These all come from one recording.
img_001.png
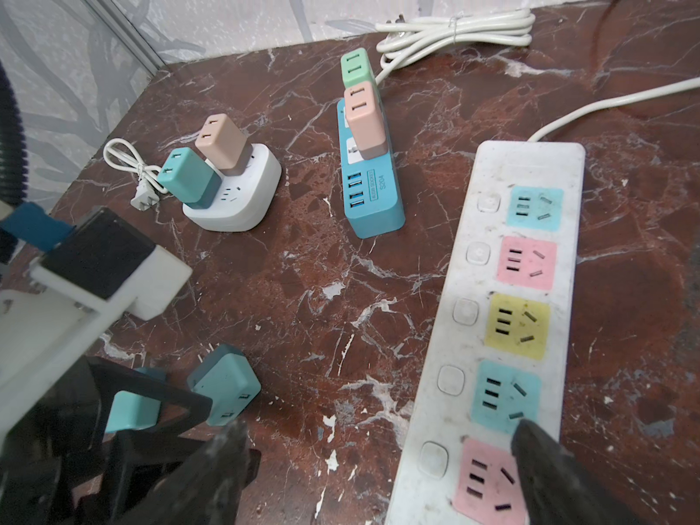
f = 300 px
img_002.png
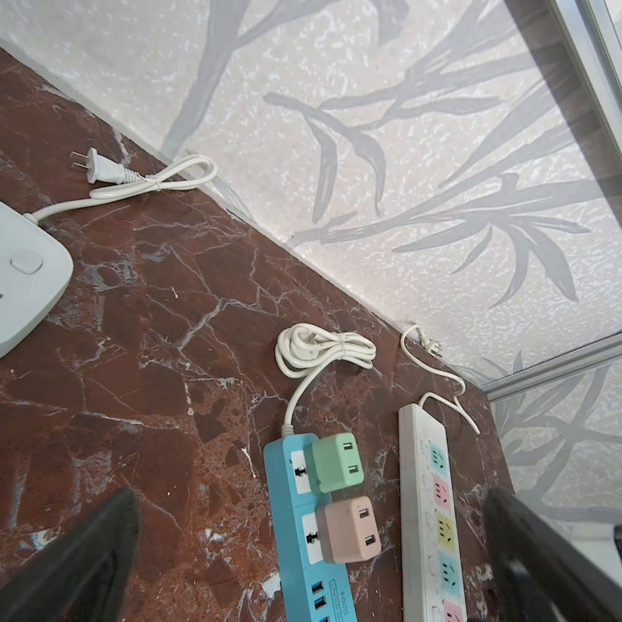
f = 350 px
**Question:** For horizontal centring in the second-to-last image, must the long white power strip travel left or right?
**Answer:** left

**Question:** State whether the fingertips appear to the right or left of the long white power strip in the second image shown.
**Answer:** left

